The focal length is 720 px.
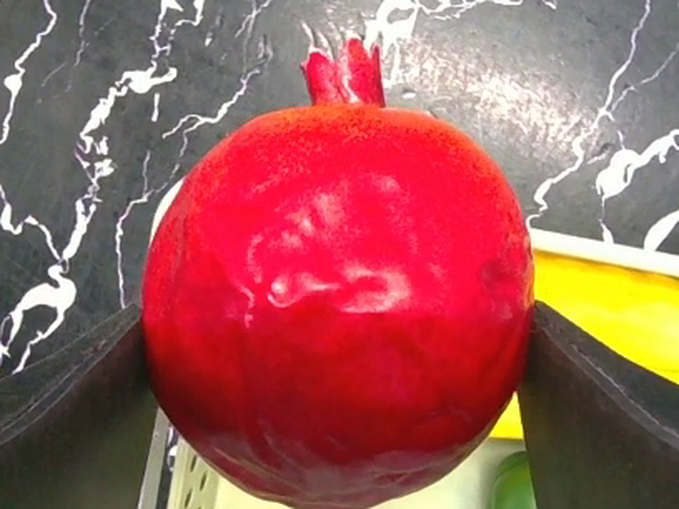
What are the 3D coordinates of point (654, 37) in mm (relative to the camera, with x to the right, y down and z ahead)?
(121, -84, 271)

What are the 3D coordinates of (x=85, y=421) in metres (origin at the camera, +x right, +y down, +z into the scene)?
(-0.036, 0.023, 0.103)

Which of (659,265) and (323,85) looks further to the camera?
(659,265)

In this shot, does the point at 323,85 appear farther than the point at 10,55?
No

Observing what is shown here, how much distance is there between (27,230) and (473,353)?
0.834 ft

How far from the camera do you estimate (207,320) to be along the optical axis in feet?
0.36

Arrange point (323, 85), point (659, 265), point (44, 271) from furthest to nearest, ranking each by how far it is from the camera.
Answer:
1. point (44, 271)
2. point (659, 265)
3. point (323, 85)

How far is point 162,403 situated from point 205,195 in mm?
39

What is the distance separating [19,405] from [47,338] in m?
0.24

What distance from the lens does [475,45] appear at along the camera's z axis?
280 mm

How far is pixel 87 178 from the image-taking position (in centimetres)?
30.5

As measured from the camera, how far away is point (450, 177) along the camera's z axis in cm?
11.7

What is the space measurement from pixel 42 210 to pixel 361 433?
0.24 m

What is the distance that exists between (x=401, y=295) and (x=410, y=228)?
0.034 ft

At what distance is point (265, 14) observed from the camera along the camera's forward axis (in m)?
0.29

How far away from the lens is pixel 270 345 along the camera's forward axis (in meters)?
0.10

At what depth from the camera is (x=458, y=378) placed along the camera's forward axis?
0.11 metres

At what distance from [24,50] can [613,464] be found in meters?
0.29

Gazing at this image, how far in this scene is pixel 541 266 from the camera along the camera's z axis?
0.26 m

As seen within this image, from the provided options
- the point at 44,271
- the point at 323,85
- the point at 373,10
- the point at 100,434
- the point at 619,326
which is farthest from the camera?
the point at 44,271

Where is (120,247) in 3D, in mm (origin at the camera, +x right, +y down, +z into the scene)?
(-93, -3, 307)

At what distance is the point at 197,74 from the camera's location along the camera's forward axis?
0.964 ft
